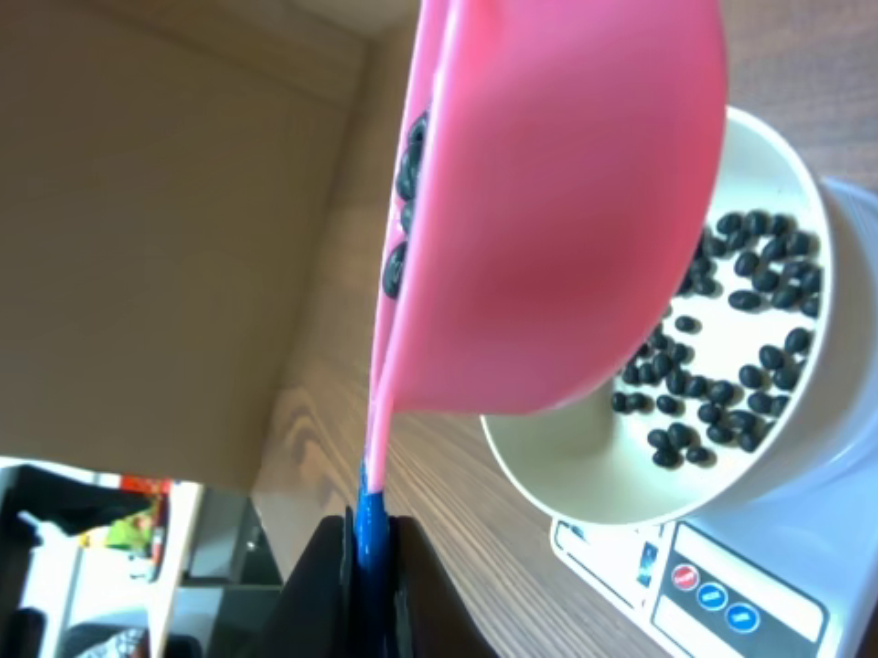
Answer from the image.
To put the pink scoop at <571, 90> at the image centre by sliding the object itself, should it move right or left?
left
For a grab at the centre of this view, which way would the grab be too far relative to the pink scoop at <571, 90>, right or left?
left
